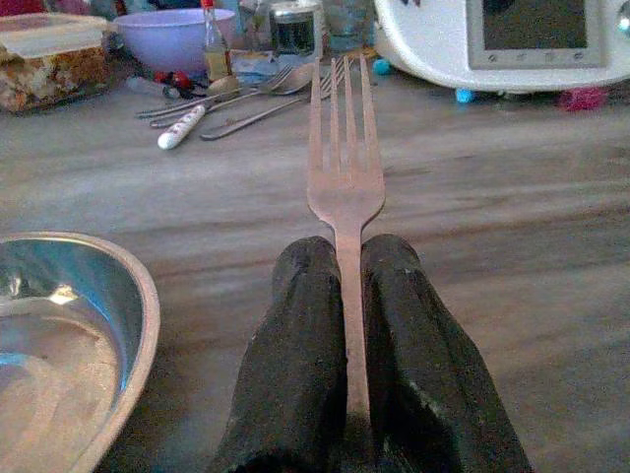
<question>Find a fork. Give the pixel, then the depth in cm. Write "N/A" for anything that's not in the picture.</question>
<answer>column 346, row 197, 12.2 cm</answer>
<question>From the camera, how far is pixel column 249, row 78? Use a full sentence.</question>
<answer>Pixel column 249, row 78 has a depth from the camera of 45.1 cm.</answer>
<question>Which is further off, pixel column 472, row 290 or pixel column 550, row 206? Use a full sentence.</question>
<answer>Of the two, pixel column 472, row 290 and pixel column 550, row 206, the farther is pixel column 550, row 206.</answer>
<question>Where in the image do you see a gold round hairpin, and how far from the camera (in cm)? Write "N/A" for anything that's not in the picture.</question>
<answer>N/A</answer>
